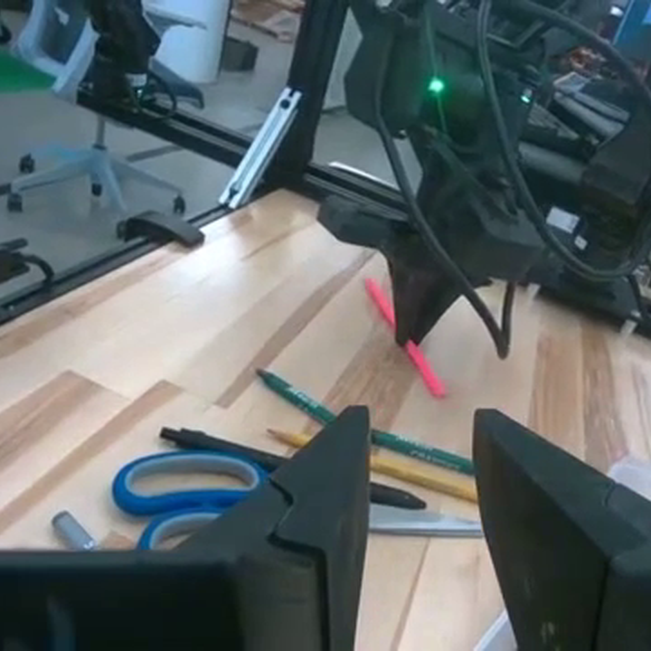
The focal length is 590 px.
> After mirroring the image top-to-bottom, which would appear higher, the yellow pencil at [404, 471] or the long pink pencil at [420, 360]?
The yellow pencil
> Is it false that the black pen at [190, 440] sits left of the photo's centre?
No
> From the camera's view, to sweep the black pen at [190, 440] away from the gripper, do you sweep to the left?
Yes
